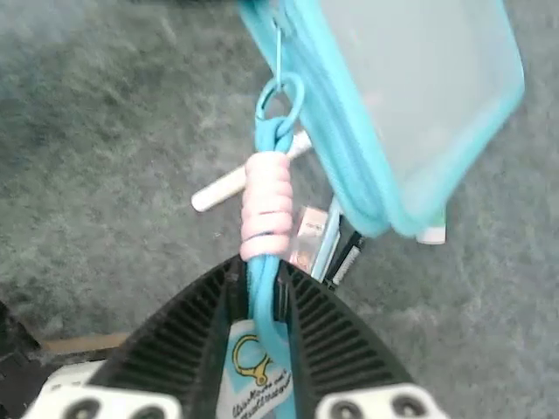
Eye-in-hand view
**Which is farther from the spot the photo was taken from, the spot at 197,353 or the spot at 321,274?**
spot at 321,274

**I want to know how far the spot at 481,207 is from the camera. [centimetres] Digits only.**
29.8

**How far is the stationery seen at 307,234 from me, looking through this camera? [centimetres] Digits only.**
25.9

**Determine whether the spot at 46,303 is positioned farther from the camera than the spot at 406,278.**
nope

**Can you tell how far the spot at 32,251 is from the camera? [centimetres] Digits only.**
24.2

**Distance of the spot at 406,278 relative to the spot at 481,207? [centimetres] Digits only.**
7.9

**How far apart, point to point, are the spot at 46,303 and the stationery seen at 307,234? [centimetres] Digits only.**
16.9

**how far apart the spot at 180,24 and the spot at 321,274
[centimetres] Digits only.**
18.6

